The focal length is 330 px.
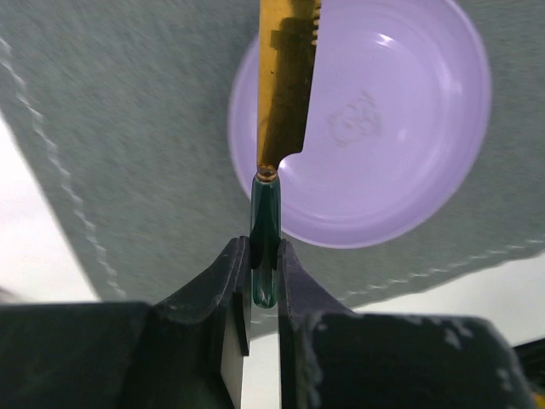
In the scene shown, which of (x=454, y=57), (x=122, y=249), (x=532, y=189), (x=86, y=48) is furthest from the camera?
(x=532, y=189)

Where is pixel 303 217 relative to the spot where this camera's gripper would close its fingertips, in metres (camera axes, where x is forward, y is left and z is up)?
(0.132, -0.028, 0.008)

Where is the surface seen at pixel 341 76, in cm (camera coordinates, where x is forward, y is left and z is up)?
(24.8, -4.9, 9.8)

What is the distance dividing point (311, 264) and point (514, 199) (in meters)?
0.21

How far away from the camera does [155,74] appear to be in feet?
0.75

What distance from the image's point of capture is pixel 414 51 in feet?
0.81

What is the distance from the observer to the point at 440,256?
1.120 feet

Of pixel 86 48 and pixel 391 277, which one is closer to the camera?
pixel 86 48

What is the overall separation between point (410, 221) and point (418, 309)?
0.445 ft

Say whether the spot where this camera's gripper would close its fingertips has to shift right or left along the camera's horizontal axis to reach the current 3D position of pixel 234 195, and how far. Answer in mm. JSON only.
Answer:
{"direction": "left", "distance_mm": 30}

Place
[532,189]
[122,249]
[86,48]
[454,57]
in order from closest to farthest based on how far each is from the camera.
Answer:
1. [86,48]
2. [454,57]
3. [122,249]
4. [532,189]

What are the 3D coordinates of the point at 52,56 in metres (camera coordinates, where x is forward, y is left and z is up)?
(0.215, 0.146, 0.098)

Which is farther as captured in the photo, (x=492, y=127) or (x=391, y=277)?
(x=391, y=277)

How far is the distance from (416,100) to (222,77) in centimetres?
15.2

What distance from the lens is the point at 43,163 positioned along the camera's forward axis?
24.1cm

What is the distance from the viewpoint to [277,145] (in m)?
0.11

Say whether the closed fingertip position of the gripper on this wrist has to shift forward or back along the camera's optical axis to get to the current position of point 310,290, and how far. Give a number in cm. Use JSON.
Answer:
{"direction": "back", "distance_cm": 6.2}

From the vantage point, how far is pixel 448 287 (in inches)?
14.25

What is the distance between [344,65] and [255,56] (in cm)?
6.7

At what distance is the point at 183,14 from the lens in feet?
0.71

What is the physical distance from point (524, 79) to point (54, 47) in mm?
358

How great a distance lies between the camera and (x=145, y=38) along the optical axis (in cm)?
21.9

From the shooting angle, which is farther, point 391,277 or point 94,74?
point 391,277

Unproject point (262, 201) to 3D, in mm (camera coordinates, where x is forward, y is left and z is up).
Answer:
(117, 5, 2)

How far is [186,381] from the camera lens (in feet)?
0.16

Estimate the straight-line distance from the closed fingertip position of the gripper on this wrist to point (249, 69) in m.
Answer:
0.14

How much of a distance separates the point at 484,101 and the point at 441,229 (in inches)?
5.02
